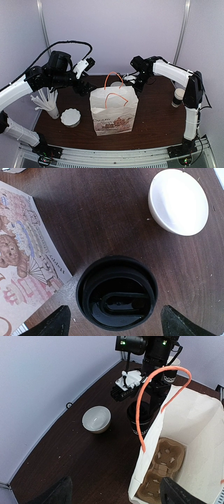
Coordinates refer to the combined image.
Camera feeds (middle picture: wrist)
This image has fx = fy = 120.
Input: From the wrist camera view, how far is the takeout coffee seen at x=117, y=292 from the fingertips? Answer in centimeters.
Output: About 2.1 centimeters
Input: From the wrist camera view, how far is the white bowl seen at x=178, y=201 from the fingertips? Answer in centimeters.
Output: About 20.3 centimeters
